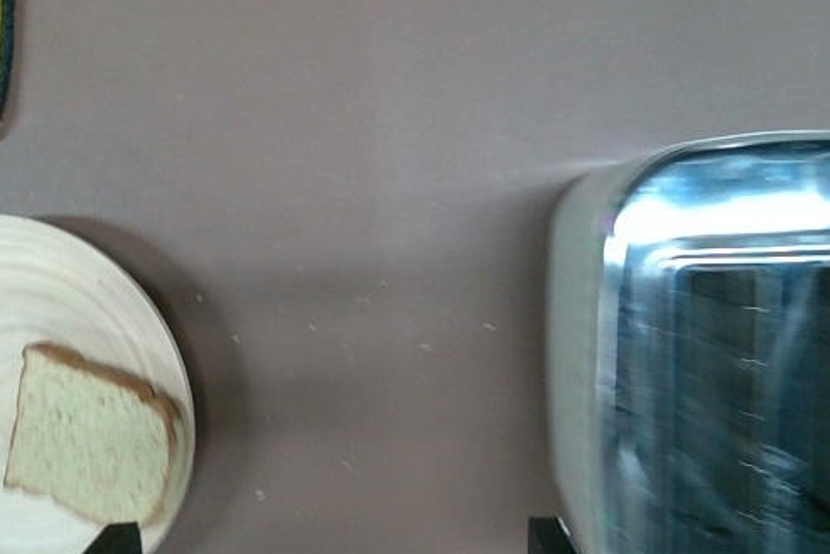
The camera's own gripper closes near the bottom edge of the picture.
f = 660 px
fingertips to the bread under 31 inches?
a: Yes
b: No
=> a
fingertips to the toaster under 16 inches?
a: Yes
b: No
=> a
